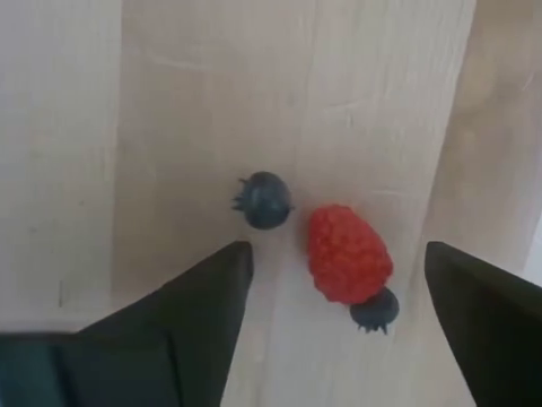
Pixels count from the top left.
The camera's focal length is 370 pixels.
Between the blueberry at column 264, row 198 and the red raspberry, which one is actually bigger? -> the red raspberry
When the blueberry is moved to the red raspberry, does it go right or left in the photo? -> right
